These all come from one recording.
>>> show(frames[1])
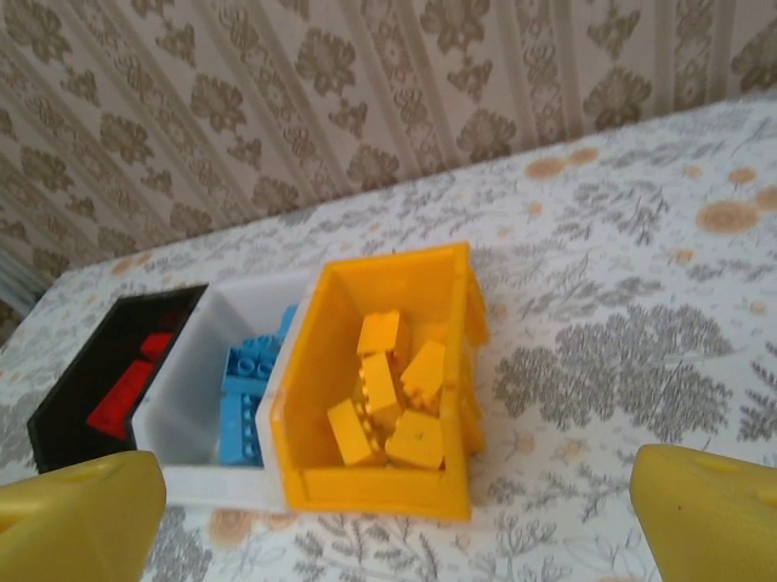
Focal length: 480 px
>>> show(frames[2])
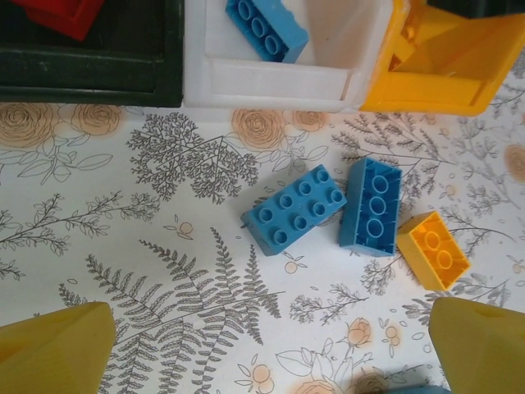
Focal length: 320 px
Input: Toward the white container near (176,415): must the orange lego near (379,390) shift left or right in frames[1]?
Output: left
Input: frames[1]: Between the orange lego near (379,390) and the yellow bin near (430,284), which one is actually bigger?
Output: yellow bin
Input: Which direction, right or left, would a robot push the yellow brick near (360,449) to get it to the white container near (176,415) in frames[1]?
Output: left
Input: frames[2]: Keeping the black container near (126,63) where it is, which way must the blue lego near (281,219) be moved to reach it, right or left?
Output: left
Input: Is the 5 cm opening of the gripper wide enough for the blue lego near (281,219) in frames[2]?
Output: yep
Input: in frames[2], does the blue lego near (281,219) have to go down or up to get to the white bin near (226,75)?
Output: up
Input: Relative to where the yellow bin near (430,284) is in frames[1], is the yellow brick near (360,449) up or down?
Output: down
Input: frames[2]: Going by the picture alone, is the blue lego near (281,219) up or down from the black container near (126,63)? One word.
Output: down
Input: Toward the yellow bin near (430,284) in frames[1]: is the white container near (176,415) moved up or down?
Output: up
